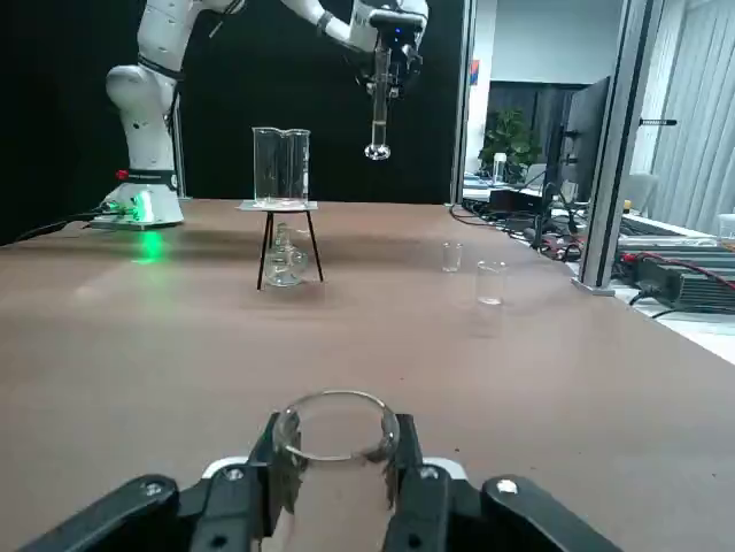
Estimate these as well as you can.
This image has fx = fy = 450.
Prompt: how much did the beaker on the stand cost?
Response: i can't tell the beaker's price from a photo.

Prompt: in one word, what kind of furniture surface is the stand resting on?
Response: table

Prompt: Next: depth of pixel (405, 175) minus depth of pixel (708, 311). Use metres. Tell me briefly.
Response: It's 1.197 m deeper.

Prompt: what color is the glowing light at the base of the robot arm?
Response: bright green

